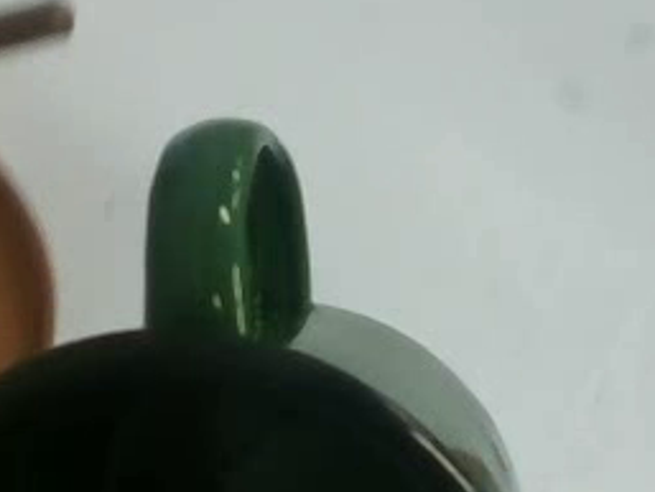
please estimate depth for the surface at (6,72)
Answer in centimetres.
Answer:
The camera is separated from the surface at (6,72) by 50.5 centimeters.
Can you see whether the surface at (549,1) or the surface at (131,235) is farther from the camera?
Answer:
When the surface at (549,1) and the surface at (131,235) are compared by camera distance, the farther is the surface at (549,1).
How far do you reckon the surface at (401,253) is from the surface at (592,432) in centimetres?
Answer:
Straight-line distance, the surface at (401,253) to the surface at (592,432): 8.5 centimeters.
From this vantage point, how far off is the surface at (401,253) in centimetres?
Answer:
The scene depth at the surface at (401,253) is 51.3 centimeters.
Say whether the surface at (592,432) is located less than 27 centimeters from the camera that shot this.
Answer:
No.
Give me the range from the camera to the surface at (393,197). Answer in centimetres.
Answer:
Relative to the camera, the surface at (393,197) sits at a depth of 52.1 centimeters.
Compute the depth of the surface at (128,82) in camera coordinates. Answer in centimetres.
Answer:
The surface at (128,82) sits 51.5 centimeters from the camera.
